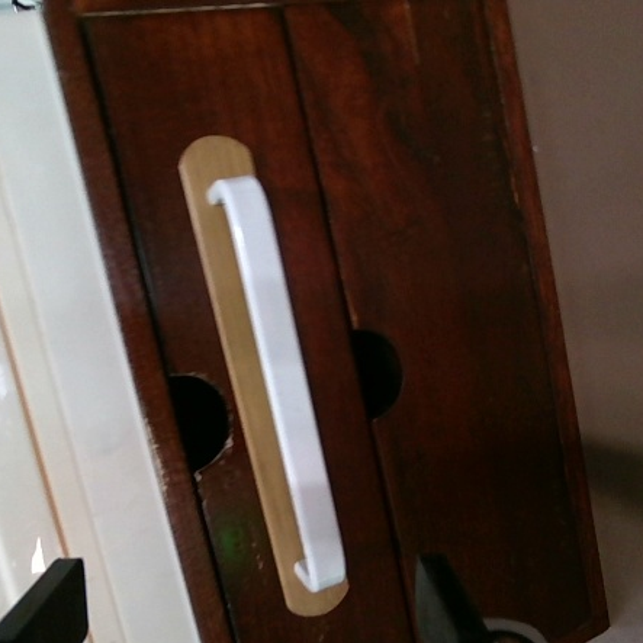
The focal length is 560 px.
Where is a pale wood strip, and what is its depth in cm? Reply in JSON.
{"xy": [231, 276], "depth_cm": 22.1}
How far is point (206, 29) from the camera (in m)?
0.220
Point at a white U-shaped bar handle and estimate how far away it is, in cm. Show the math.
Location: (275, 378)
Edges: (233, 179), (328, 586)
Size in the image = √((328 - 233)² + (586 - 179)²) = 418 px
True size ≈ 15.7 cm
Depth = focal length · true size / size in the image = 560 · 15.7 / 418 = 21.0 cm
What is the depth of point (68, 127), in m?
0.210
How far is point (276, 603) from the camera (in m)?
0.244
